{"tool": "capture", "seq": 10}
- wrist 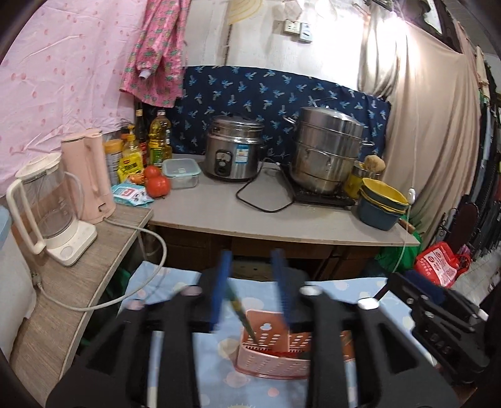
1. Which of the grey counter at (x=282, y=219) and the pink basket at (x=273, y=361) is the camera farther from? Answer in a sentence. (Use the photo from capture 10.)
The grey counter is the farther one.
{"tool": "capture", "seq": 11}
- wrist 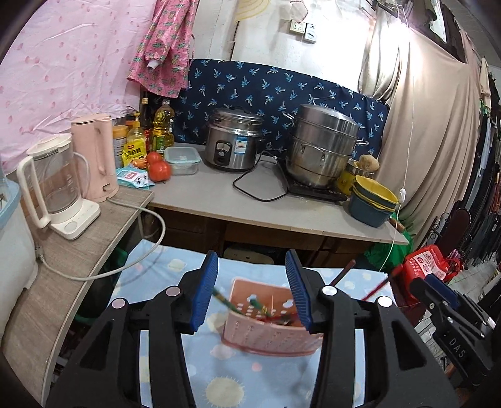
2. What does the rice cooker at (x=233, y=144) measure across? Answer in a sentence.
It's about 225 mm across.
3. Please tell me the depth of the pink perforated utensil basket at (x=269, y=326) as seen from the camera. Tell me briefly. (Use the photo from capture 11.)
Roughly 206 mm.
